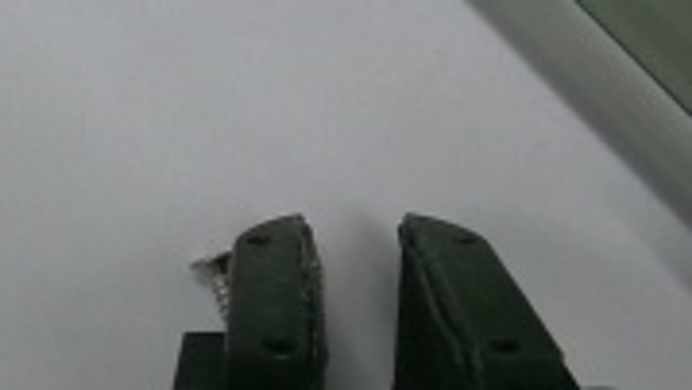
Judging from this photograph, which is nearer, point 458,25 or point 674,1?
point 674,1

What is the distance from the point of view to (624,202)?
11.9cm

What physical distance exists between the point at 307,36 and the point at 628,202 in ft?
0.166

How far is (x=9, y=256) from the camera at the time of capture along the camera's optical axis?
11.4 centimetres

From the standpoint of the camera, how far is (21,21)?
12.1cm

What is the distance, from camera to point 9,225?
11.4 cm

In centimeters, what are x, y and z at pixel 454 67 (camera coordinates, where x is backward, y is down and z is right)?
(-12.2, -1.8, 1.5)

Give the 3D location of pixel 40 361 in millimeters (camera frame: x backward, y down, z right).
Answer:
(-111, 23, -42)

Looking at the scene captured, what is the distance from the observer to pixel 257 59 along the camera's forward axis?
0.121m

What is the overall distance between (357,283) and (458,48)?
0.037 m

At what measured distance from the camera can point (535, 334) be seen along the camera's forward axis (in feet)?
0.245

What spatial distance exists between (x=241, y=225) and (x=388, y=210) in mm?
20

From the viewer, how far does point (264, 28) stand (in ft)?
0.401

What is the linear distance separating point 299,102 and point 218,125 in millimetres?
12

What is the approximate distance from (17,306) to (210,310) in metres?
0.027

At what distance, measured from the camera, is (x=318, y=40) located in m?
0.122

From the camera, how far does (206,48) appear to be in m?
0.121

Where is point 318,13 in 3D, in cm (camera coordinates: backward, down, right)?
(-12.3, -2.6, -0.4)

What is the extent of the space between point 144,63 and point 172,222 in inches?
0.93
